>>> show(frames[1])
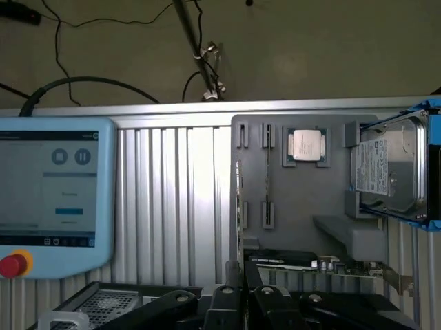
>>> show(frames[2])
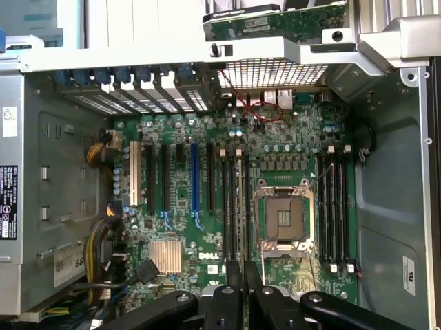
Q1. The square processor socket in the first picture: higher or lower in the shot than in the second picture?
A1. Higher

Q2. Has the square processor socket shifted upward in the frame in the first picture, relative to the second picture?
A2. Yes

